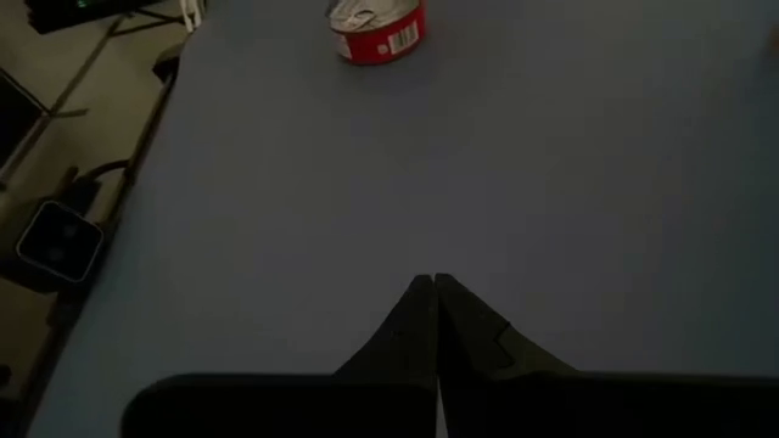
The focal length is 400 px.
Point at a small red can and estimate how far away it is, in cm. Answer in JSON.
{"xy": [377, 26], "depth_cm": 31.5}
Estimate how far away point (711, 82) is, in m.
0.255
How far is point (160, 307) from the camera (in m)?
0.251
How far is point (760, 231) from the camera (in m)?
0.197
